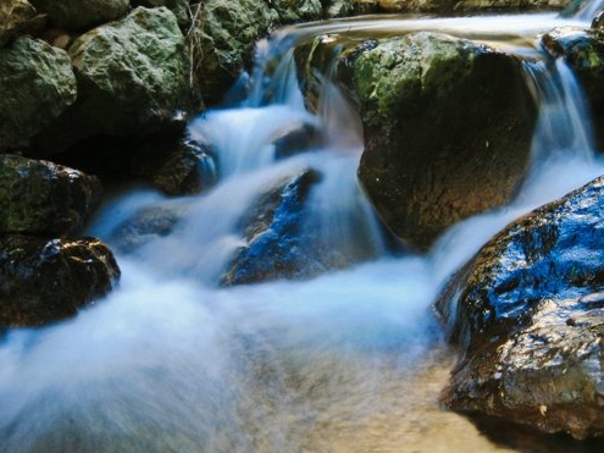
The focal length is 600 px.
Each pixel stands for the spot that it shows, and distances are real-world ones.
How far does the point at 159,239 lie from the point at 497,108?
8.78 ft

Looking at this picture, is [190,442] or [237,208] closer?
[190,442]

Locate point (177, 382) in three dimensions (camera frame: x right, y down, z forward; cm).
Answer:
(-65, 83, 325)

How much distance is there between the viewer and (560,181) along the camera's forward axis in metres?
4.11

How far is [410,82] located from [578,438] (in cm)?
254

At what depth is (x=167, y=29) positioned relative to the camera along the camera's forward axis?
5.17 meters

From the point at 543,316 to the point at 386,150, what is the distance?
181cm

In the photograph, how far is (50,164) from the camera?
4.24 meters

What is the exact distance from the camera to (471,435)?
2503mm

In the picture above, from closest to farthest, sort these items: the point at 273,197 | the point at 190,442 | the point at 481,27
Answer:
the point at 190,442, the point at 273,197, the point at 481,27

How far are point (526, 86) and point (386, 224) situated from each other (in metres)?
1.44

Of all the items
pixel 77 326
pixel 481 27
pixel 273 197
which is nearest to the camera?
pixel 77 326

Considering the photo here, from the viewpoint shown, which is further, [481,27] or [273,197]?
[481,27]

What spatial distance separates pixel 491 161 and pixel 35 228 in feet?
10.2

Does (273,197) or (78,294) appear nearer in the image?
(78,294)

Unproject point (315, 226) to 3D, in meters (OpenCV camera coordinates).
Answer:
(0.11, 0.00, 4.46)

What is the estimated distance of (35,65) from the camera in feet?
13.3

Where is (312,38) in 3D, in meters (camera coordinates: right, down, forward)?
(0.12, -1.81, 5.82)

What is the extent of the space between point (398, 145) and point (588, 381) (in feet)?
7.25

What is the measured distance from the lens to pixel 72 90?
14.0 ft

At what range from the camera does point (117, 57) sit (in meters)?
4.56

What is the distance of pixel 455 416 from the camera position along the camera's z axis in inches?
104

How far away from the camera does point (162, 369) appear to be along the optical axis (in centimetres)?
337
